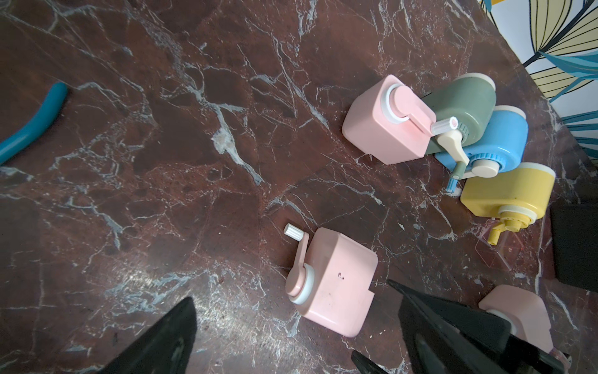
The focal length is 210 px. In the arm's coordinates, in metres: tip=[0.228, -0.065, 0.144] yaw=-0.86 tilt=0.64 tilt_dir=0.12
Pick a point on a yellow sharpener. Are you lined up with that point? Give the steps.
Yellow sharpener: at (508, 191)
Spot straight below the gripper: (249, 244)
Error right in the picture ≈ 0.325 m
Error up in the picture ≈ 0.053 m
Picture right, in the arm's axes = (cos(yaw), sin(yaw)) = (cos(-0.86), sin(-0.86)) = (0.652, -0.758)
Picture up, in the arm's axes = (-sin(yaw), cos(yaw)) = (0.758, 0.652)
Move = error right × picture right + error up × picture up = 0.325 × (0.652, -0.758) + 0.053 × (0.758, 0.652) = (0.252, -0.212) m
Target = tip + move = (0.228, -0.065) + (0.252, -0.212) = (0.480, -0.277) m
Distance to move = √(0.252² + (-0.212)²) = 0.329 m
Lined up (within 0.02 m)? 0.329 ≥ 0.02, so no
